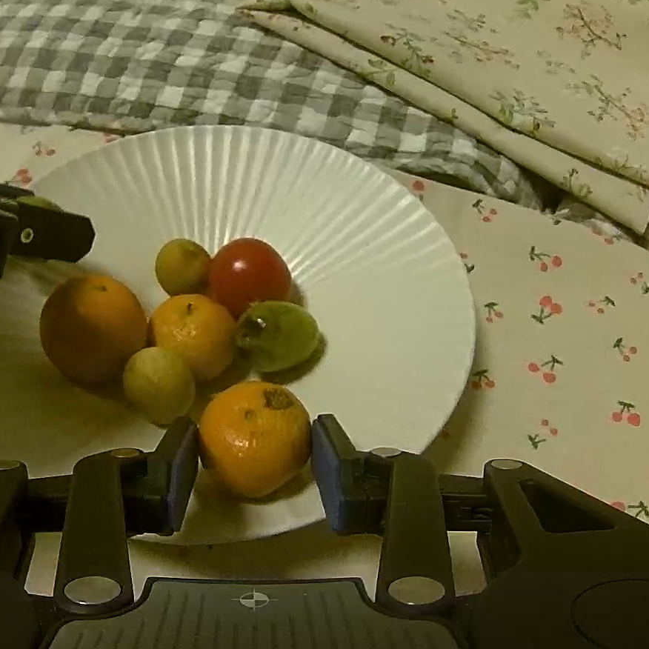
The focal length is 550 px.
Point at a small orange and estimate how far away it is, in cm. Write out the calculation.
Pixel: (253, 430)
Endpoints: (211, 470), (299, 400)
Span in the image = sqrt((299 - 211)**2 + (470 - 400)**2) = 112 px
Real span ~ 2.8 cm
Distance from the camera = focal length * real span / span in the image = 550 * 2.8 / 112 = 13.8 cm
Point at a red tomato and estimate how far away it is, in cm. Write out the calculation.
Pixel: (248, 270)
Endpoints: (210, 289), (283, 260)
Span in the image = sqrt((283 - 210)**2 + (289 - 260)**2) = 79 px
Real span ~ 3.2 cm
Distance from the camera = focal length * real span / span in the image = 550 * 3.2 / 79 = 22.3 cm
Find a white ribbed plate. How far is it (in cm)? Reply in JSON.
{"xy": [375, 267], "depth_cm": 23.5}
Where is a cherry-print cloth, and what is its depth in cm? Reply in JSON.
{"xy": [594, 380], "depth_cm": 20.7}
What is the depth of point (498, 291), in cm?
24.8
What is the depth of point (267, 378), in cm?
21.8
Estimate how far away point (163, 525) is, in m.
0.091
